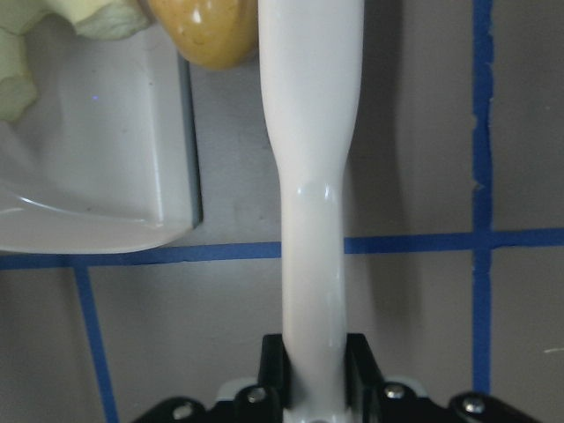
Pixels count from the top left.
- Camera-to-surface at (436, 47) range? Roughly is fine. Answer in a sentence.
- The surface at (436, 47) appears at a camera distance of 205 millimeters.
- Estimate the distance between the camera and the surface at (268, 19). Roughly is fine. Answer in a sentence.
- Along the camera's viewing axis, the surface at (268, 19) is 156 millimeters out.
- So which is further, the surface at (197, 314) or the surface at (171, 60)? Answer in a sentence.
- Between the surface at (197, 314) and the surface at (171, 60), the object deeper in the scene is the surface at (197, 314).
